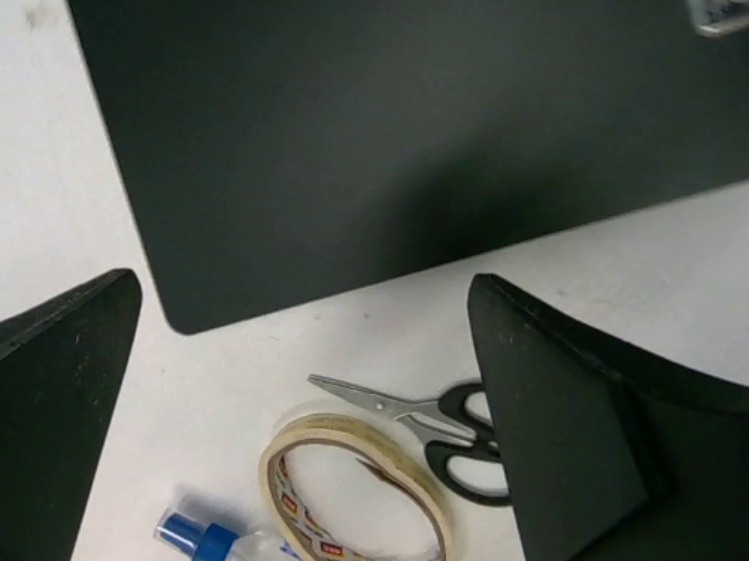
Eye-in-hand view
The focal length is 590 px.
Which way, left or right, should a helper shove the scissors at (x=458, y=434), as seen by the camera, so the gap between it and the gripper shrinks? Answer: left
A mislabeled point sits on the scissors at (x=458, y=434) although it was supposed to mark the tape roll at (x=328, y=430). Is the mistake an offset to the right or left? Answer: right
